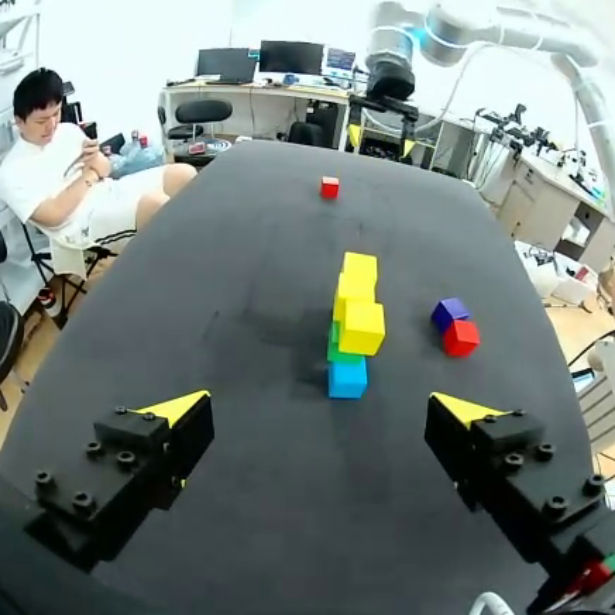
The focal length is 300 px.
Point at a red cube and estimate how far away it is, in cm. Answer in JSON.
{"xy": [463, 337], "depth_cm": 30.1}
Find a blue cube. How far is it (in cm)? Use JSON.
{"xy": [347, 374], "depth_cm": 25.2}
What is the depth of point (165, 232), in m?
0.411
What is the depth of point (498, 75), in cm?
200.1
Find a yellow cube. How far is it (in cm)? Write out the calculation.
Location: (363, 335)
Opposite edges: (360, 353), (366, 302)
Apparent span = √((366 - 360)² + (353 - 302)²) = 51 px
Physical span ≈ 4.0 cm
Depth = focal length · physical span / apparent span = 300 · 4.0 / 51 = 23.5 cm
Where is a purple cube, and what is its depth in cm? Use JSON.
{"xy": [450, 309], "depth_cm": 32.9}
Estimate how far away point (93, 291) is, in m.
0.307
